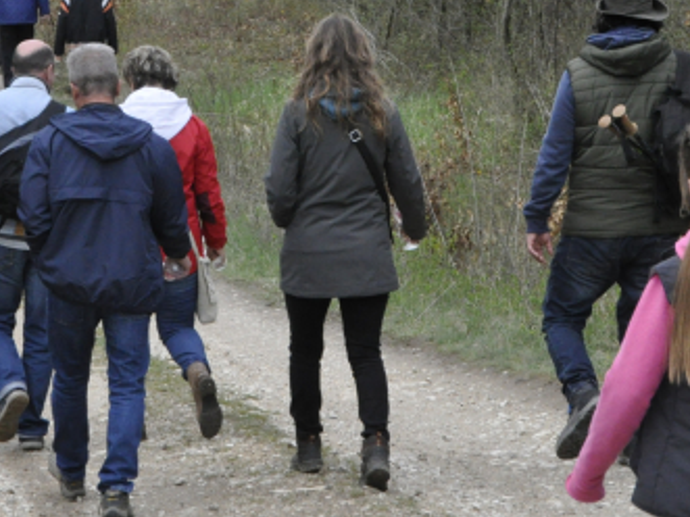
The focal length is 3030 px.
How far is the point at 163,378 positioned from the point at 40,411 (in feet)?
9.55

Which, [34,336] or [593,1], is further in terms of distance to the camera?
[593,1]

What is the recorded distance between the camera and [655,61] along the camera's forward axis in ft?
39.4

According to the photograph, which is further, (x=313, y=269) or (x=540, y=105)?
(x=540, y=105)

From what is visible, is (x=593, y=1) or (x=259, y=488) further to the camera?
(x=593, y=1)

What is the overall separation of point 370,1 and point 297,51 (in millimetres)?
2066

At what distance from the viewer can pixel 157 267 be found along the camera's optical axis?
12.0m

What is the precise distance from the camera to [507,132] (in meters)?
25.7

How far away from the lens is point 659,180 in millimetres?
12022

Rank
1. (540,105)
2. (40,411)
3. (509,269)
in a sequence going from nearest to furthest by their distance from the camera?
1. (40,411)
2. (509,269)
3. (540,105)

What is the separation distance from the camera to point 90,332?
1213cm

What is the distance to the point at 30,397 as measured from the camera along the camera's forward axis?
13.9 meters

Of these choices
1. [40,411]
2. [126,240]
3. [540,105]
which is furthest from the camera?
[540,105]

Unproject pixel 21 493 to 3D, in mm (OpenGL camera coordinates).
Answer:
(-1392, -1012, -13047)

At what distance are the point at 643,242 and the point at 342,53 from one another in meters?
1.41

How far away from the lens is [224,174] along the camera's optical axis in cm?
2879

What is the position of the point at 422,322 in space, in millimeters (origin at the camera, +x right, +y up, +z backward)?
(494, -408, -19576)

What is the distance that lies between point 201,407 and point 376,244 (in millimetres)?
1326

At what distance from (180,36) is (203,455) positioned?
31.1 m

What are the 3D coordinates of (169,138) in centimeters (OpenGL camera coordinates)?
(-80, 55, -1391)

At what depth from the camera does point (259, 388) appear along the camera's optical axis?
55.9 ft

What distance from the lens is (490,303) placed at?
19773mm

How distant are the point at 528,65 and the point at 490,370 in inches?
495
